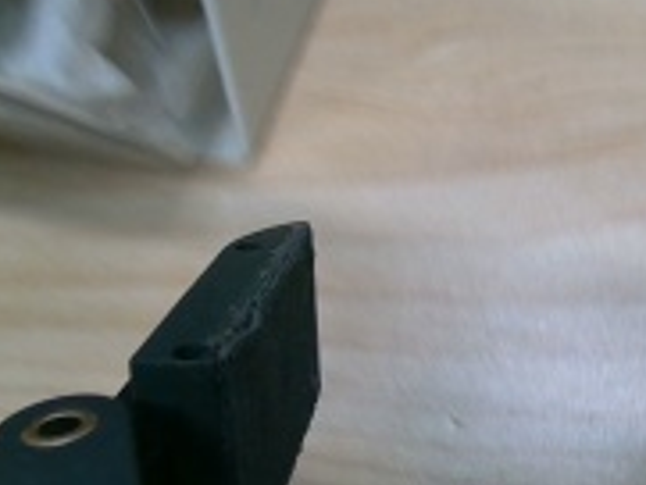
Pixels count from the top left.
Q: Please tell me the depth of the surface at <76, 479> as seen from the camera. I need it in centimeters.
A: 6.3
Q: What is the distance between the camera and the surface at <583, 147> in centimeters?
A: 14.6
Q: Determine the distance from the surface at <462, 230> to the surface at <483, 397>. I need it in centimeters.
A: 3.3
